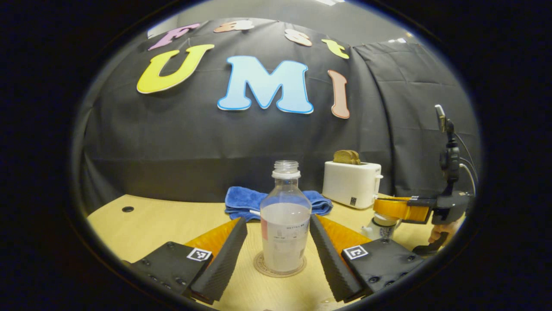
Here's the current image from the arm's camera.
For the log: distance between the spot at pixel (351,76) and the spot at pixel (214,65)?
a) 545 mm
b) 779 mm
b) 779 mm
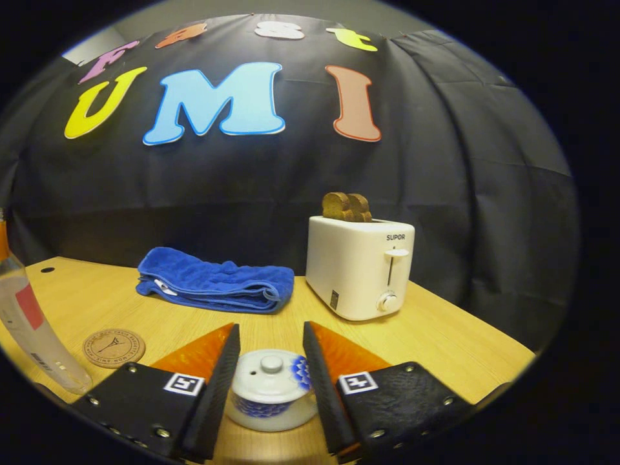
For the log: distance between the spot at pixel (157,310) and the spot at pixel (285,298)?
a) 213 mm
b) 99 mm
a) 213 mm
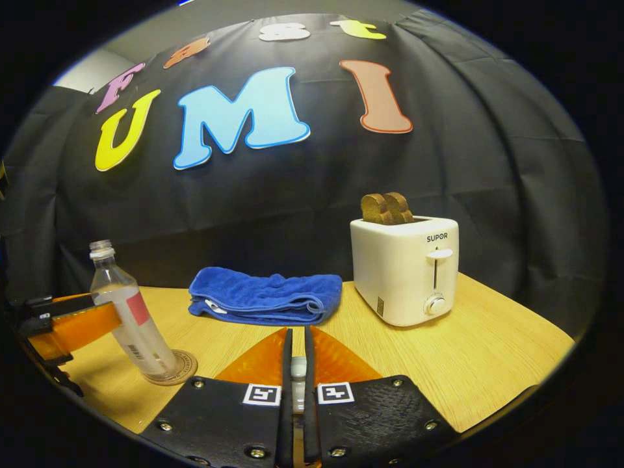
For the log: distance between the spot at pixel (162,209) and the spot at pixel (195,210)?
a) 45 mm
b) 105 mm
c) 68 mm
b) 105 mm
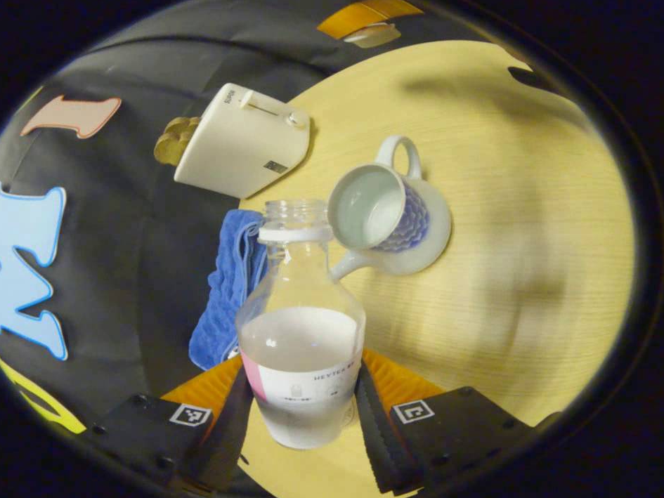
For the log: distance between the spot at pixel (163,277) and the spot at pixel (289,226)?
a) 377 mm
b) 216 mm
a) 377 mm
